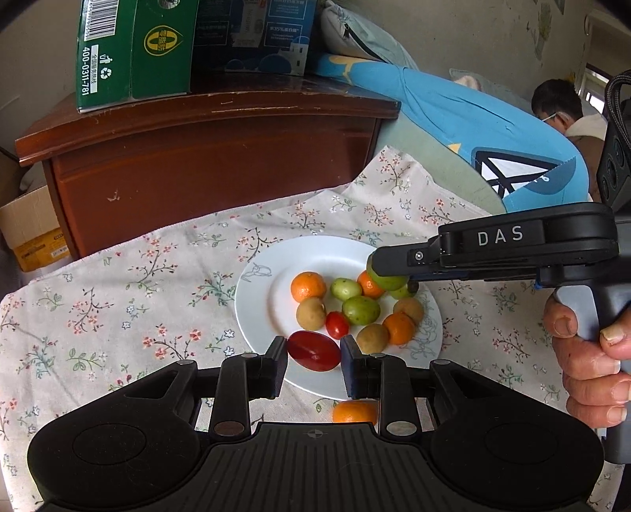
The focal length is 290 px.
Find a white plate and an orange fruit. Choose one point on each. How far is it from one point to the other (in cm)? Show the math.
White plate: at (266, 306), depth ≈ 26.4 cm
Orange fruit: at (307, 285), depth ≈ 26.7 cm
Gap across the image ≈ 4.2 cm
Depth gap = 26.7 − 26.4 = 0.3 cm
Distance = √(gap across the image² + depth gap²) = √(4.2² + 0.3²) = 4.2 cm
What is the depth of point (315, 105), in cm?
31.0
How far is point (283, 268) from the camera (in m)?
0.305
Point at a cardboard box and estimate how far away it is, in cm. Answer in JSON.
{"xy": [264, 36], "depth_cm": 39.4}
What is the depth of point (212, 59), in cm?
40.7
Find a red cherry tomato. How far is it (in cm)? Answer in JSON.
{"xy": [336, 324], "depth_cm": 25.1}
